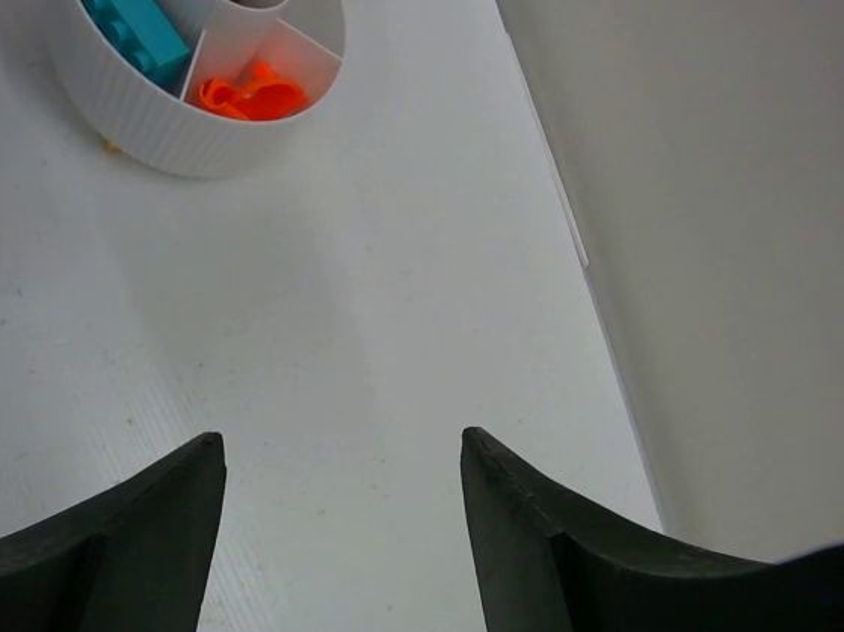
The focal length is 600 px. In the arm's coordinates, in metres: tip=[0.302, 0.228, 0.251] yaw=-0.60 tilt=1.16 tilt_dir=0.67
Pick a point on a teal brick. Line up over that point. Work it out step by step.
Teal brick: pixel (135, 26)
Spot straight below the gripper: (131, 468)
Offset right in the picture ≈ -0.035 m
Offset up in the picture ≈ 0.198 m
Picture right, in the arm's axes = (cos(yaw), sin(yaw)) = (cos(-0.60), sin(-0.60)) = (0.825, -0.565)
Picture up, in the arm's axes = (-sin(yaw), cos(yaw)) = (0.565, 0.825)
Move = offset right × picture right + offset up × picture up = -0.035 × (0.825, -0.565) + 0.198 × (0.565, 0.825) = (0.083, 0.183) m
New position = tip + move = (0.302, 0.228) + (0.083, 0.183) = (0.385, 0.411) m
Distance to move = √(0.083² + 0.183²) = 0.201 m
Already lined up (within 0.02 m)? 0.201 ≥ 0.02, so no
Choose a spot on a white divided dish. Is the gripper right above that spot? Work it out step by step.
White divided dish: pixel (165, 131)
Spot straight below the gripper: (131, 468)
Offset right in the picture ≈ -0.011 m, after correcting for the viewing angle (in raw pixels, the point is right of the landing spot)
Offset up in the picture ≈ 0.165 m
Picture right, in the arm's axes = (cos(yaw), sin(yaw)) = (cos(-0.60), sin(-0.60)) = (0.825, -0.565)
Picture up, in the arm's axes = (-sin(yaw), cos(yaw)) = (0.565, 0.825)
Move = offset right × picture right + offset up × picture up = -0.011 × (0.825, -0.565) + 0.165 × (0.565, 0.825) = (0.084, 0.142) m
New position = tip + move = (0.302, 0.228) + (0.084, 0.142) = (0.386, 0.370) m
Distance to move = √(0.084² + 0.142²) = 0.165 m
Lined up (within 0.02 m)? 0.165 ≥ 0.02, so no
